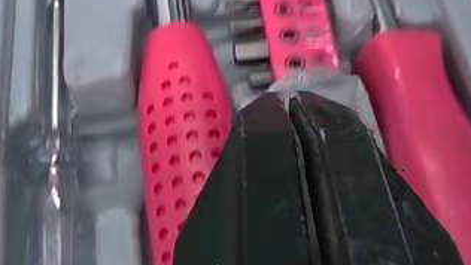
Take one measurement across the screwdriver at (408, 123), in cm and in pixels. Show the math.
True size: about 1.8 cm
Opposite edges: (382, 135), (457, 103)
Size in the image = sqrt((457 - 382)^2 + (135 - 103)^2) = 82 px
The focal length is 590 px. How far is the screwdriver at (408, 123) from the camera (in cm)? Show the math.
Distance = focal length * true size / size in the image = 590 * 1.8 / 82 = 13.0 cm
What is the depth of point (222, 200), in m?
0.069
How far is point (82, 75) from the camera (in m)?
0.135
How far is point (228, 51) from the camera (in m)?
0.145
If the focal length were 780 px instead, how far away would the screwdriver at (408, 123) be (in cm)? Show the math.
Distance = focal length * true size / size in the image = 780 * 1.8 / 82 = 17.1 cm
